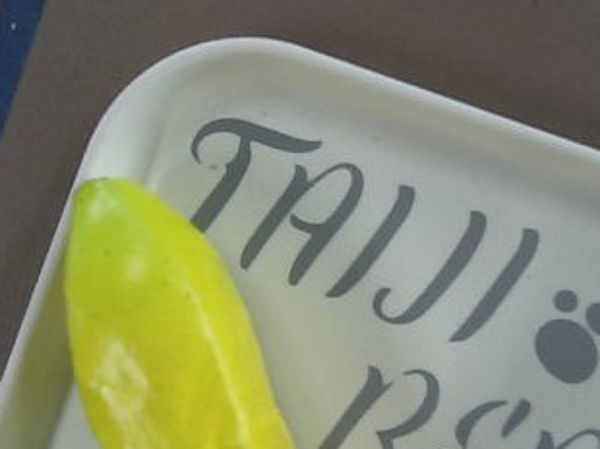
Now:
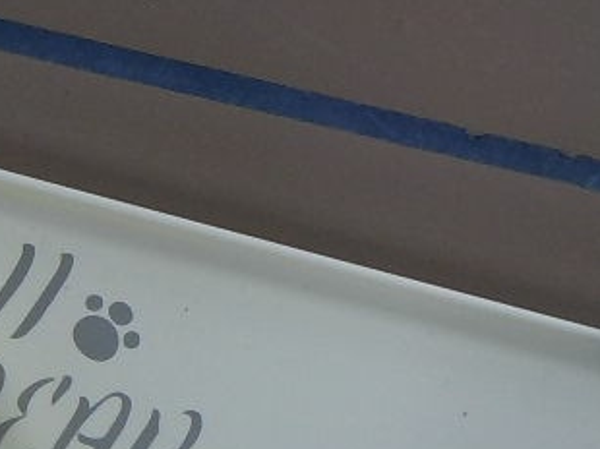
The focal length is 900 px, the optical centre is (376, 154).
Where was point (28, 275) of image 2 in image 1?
[476, 255]
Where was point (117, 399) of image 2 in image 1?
[592, 439]
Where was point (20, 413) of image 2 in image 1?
[458, 445]
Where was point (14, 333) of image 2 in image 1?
[455, 334]
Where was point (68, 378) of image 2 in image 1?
[526, 403]
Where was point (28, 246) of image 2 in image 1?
[477, 215]
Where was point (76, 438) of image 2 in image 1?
out of view
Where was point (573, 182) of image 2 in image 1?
out of view
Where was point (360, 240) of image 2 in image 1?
out of view
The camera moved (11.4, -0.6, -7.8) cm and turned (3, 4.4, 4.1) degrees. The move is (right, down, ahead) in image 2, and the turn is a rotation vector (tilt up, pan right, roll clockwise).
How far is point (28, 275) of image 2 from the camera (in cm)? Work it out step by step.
In image 1: (476, 255)
Lens distortion: small
Without the rotation = (476, 255) rotated by (-3, -4.4, -4.1) degrees = (416, 297)
Shift in x = 416 - 28 = 388 px
Pixels from centre = 416 - 376 = 40 px
Depth = (focal length * move right - pixels from centre * move ahead) / shift = (900 * 11.4 - 40 * (-7.8)) / 388 = (10260 - (-312)) / 388 = 10572 / 388 = 27.2 cm
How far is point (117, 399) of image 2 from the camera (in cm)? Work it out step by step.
In image 1: (592, 439)
Lens distortion: small
Without the rotation = (592, 439) rotated by (-3, -4.4, -4.1) degrees = (545, 473)
Shift in x = 545 - 117 = 428 px
Pixels from centre = 545 - 376 = 169 px
Depth = (focal length * move right - pixels from centre * move ahead) / shift = (900 * 11.4 - 169 * (-7.8)) / 428 = (10260 - (-1318.2)) / 428 = 11578.2 / 428 = 27.1 cm
